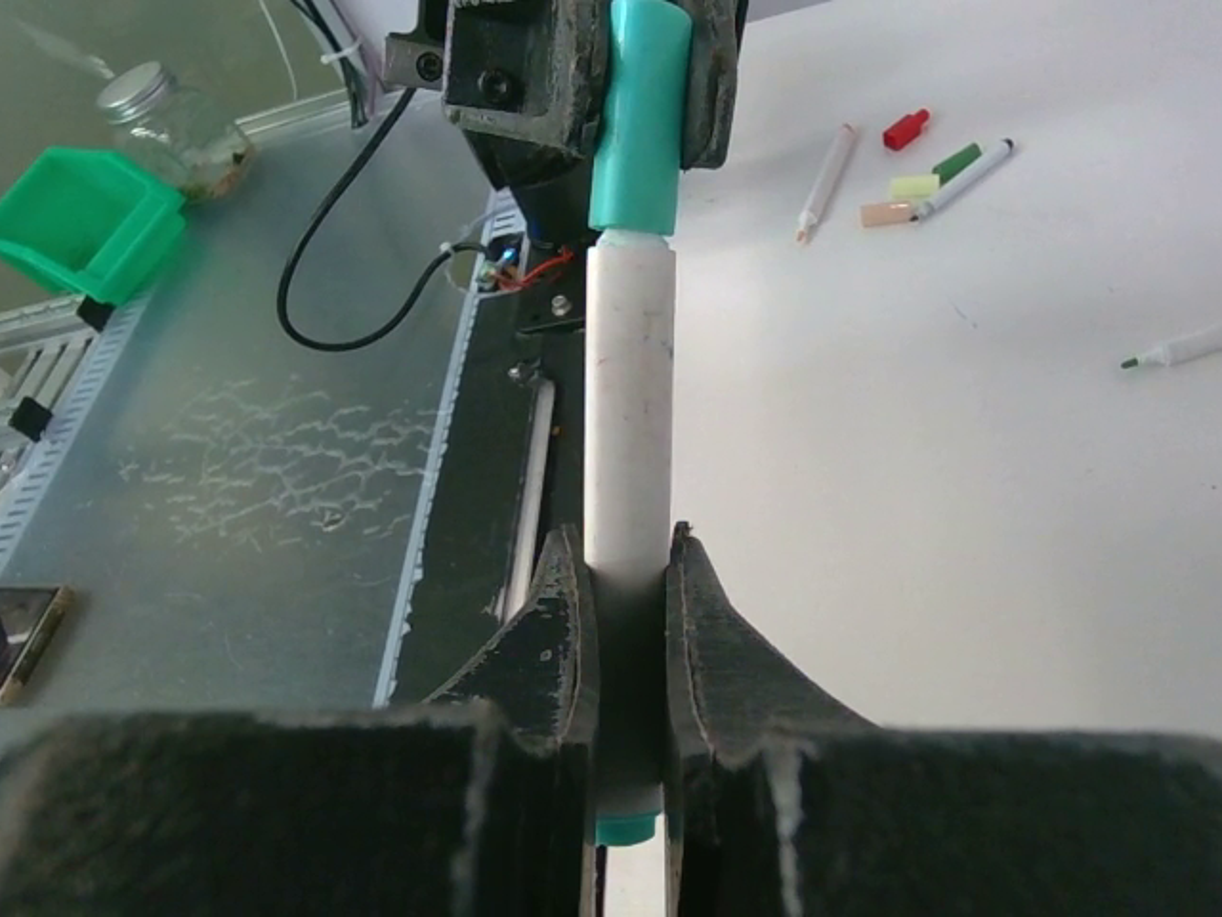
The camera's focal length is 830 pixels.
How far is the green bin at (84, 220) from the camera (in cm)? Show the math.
Actual size ≈ 13.5 cm
Edge pixels: (42, 286), (125, 158)
Size in pixels = √((125 - 42)² + (286 - 158)²) = 153 px
Distance = focal length × actual size / size in pixels = 830 × 13.5 / 153 = 73.2 cm
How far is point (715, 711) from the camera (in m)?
0.075
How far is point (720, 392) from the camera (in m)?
0.478
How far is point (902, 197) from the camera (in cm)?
51.8
